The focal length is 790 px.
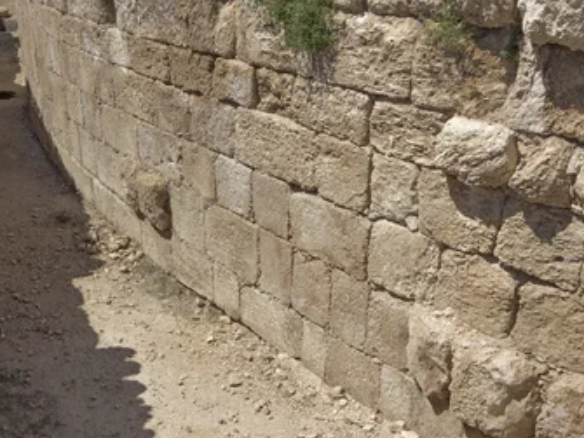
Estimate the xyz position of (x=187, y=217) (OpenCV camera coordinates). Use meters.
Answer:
(-0.82, -0.01, 6.16)

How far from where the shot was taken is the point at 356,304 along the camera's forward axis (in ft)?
15.6

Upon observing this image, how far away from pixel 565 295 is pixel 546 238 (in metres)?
0.28

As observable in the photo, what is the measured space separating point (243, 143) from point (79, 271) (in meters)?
2.19

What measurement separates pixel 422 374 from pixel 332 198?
115 cm

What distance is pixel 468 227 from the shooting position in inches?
157

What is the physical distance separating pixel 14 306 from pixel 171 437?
2.02 metres

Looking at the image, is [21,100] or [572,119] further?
[21,100]

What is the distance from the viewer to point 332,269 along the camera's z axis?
16.0 feet

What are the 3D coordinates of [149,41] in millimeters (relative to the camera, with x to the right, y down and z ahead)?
(-1103, -1367, 6107)

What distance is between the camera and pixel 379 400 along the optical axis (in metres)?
4.81

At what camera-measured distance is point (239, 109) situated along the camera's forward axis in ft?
17.5

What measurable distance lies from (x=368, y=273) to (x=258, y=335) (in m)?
1.34

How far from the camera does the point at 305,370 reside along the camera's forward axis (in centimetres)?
527

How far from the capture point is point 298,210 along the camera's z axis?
16.4 feet

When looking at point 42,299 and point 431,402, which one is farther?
point 42,299

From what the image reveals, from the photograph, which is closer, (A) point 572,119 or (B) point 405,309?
(A) point 572,119

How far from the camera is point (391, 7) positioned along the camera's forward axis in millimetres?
4045

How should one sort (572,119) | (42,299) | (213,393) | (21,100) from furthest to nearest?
(21,100) > (42,299) > (213,393) > (572,119)

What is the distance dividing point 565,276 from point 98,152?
16.5 feet

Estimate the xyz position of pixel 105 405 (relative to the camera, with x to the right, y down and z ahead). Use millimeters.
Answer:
(-1193, 1193, 4962)

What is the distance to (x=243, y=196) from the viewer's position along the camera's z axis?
5.48 metres

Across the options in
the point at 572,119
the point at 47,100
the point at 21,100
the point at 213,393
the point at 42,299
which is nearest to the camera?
the point at 572,119
